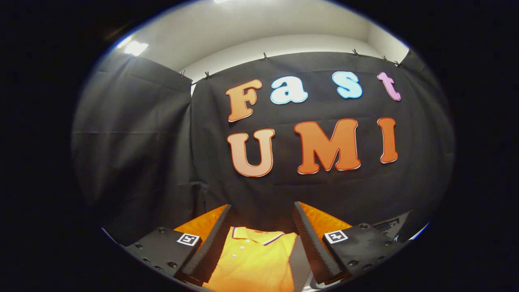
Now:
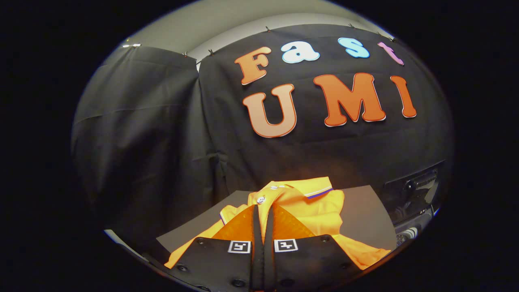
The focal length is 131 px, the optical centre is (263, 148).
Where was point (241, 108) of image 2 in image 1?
[225, 144]
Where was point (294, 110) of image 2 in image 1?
[272, 155]
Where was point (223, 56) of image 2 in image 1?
[217, 83]
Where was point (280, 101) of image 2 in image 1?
[260, 145]
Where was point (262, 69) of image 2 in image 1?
[250, 107]
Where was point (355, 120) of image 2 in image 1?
[327, 169]
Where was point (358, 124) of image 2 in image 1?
[330, 172]
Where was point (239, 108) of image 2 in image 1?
[223, 142]
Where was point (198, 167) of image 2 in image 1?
[181, 192]
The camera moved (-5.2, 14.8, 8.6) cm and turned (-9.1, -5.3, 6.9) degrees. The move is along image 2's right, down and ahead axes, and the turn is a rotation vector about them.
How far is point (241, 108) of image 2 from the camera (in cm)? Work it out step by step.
Match in image 1: (225, 144)
Lens distortion: too large to triangulate
Estimated depth ≈ 79.0 cm
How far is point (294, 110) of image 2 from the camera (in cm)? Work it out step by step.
Match in image 1: (272, 155)
Lens distortion: too large to triangulate
Estimated depth ≈ 66.8 cm
